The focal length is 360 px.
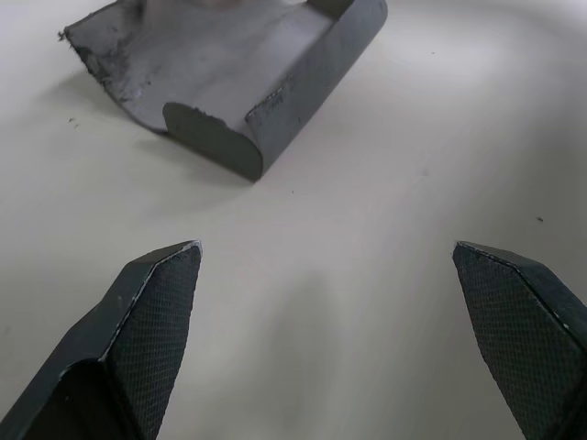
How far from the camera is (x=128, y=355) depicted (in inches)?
2.39

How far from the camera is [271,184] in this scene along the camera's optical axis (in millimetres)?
175

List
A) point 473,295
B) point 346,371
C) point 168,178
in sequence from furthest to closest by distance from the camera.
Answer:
point 168,178 > point 346,371 > point 473,295

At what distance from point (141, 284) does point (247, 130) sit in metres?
0.10

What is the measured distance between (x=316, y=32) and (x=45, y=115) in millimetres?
171

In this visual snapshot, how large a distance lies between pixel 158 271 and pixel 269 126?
10.8 centimetres

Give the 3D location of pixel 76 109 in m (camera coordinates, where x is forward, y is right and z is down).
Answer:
(0.191, -0.116, -0.060)

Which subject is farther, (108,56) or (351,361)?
(108,56)

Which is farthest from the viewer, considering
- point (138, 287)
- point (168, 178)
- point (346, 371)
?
point (168, 178)

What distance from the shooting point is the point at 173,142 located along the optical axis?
185 millimetres

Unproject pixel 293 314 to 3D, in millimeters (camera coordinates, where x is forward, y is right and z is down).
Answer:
(140, 0, 36)

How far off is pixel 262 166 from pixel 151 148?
5.9 centimetres

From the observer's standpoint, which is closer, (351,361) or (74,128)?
(351,361)

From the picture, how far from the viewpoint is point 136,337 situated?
6.3cm

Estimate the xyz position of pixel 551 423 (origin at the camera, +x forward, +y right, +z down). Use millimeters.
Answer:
(62, 45, 35)

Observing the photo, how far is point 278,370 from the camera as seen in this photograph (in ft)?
0.42

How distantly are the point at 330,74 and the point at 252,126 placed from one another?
73 millimetres

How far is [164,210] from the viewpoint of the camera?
16.3cm

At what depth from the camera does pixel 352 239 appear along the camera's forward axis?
16.0 centimetres

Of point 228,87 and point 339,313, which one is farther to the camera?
point 228,87

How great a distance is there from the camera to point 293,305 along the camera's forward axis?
0.14 m

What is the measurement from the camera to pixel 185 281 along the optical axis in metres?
0.09

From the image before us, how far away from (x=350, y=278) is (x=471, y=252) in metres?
0.07
